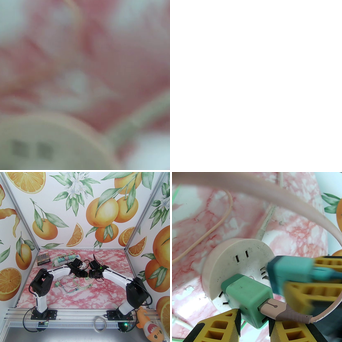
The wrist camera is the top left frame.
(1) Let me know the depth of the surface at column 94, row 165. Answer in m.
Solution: ~0.129 m.
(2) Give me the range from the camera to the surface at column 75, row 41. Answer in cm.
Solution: ~16.0 cm.
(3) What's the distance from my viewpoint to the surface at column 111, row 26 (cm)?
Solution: ~15.8 cm.
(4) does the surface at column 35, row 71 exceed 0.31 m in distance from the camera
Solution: No.
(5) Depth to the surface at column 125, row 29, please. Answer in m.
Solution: ~0.157 m.
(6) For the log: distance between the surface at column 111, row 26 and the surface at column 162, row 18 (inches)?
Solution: ~1.2 in.
